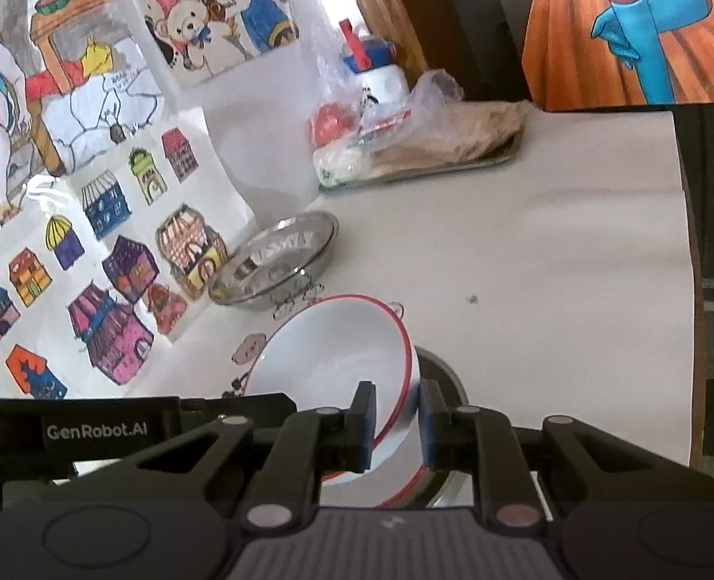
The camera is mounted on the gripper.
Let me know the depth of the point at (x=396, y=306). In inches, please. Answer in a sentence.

From the lens, the point at (x=396, y=306) is about 13.9 inches away.

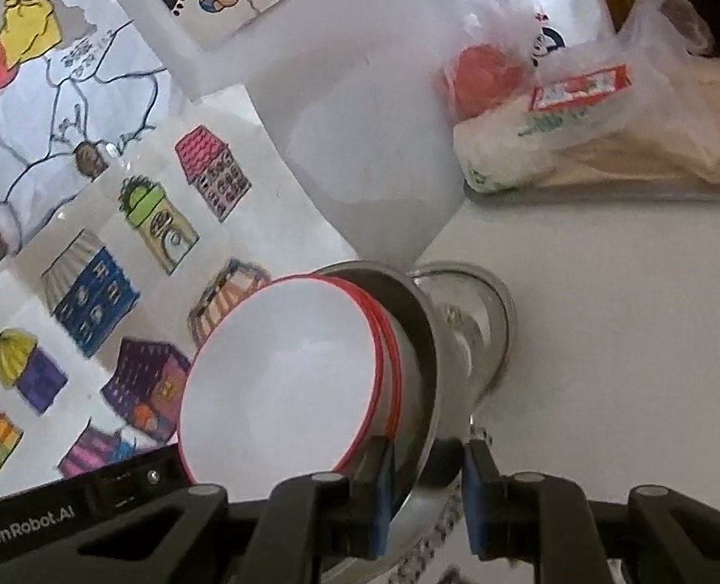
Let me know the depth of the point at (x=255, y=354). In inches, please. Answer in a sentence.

From the lens, the point at (x=255, y=354) is about 7.5 inches away.

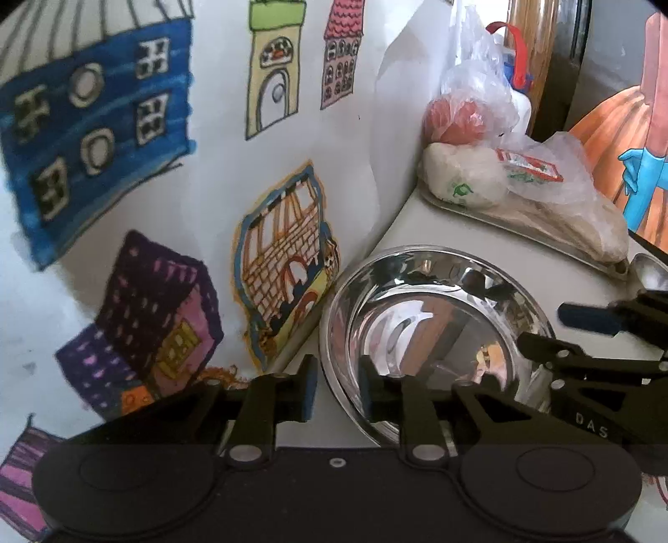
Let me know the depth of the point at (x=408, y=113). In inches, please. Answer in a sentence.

From the lens, the point at (x=408, y=113) is about 9.9 inches away.

